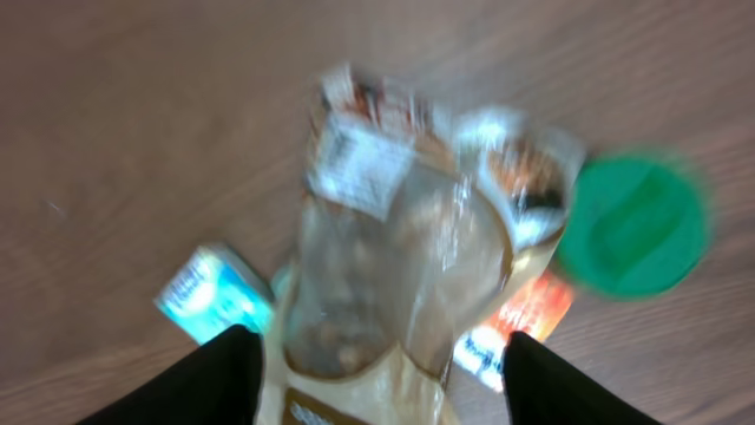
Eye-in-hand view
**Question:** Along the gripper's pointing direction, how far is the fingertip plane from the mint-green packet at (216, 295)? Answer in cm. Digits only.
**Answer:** 11.9

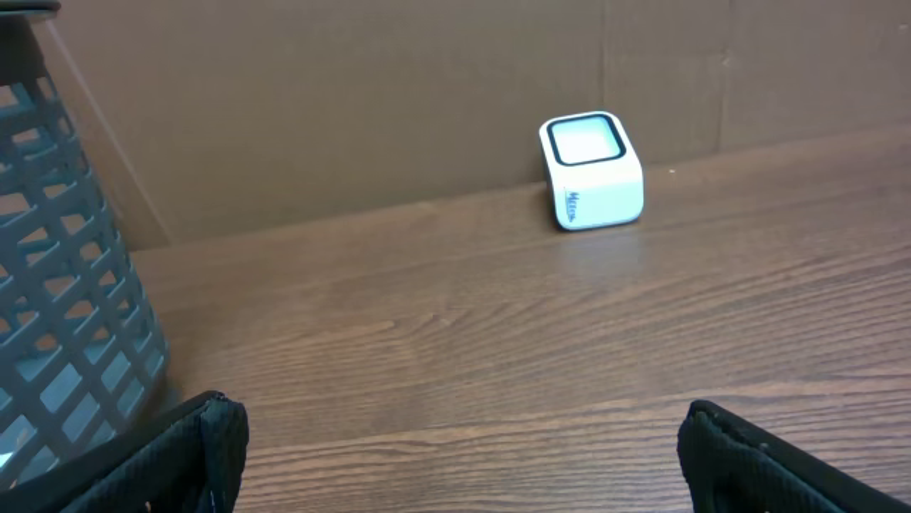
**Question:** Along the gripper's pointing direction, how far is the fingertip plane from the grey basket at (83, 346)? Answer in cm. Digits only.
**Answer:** 14.5

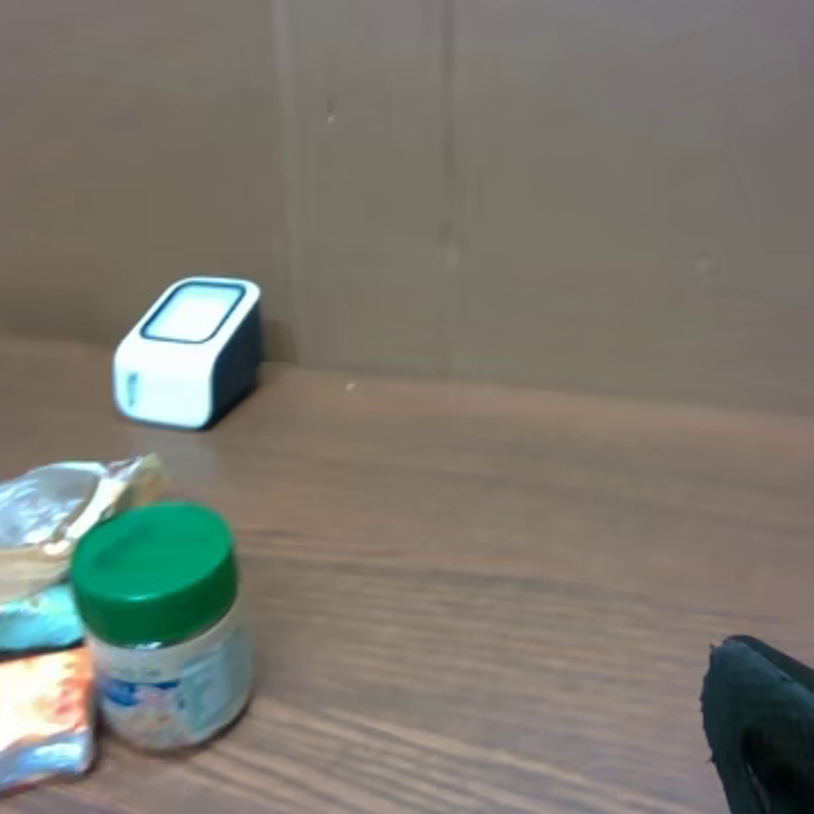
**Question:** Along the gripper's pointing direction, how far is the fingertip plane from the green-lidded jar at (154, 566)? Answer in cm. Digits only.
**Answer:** 16.2

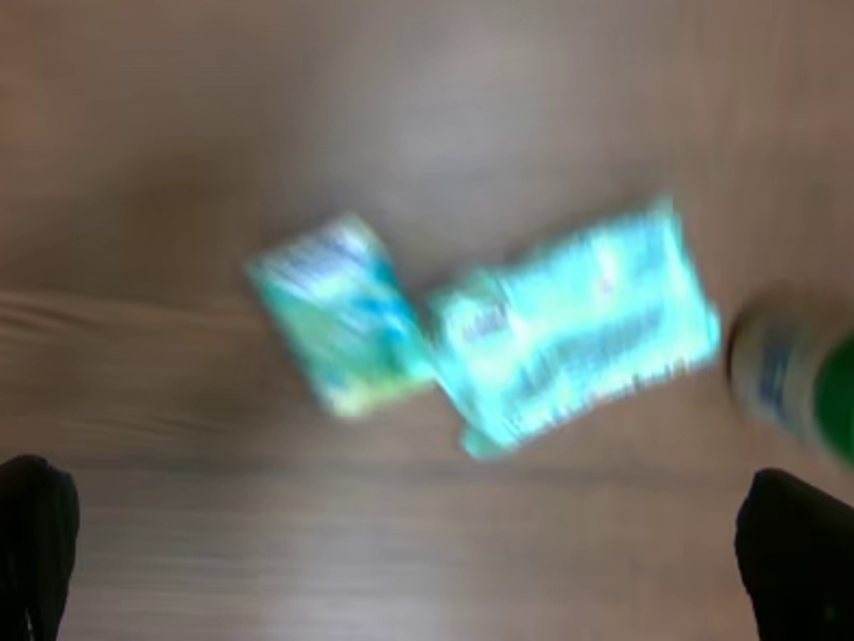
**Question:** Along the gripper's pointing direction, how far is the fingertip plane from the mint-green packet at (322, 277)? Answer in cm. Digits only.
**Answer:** 17.9

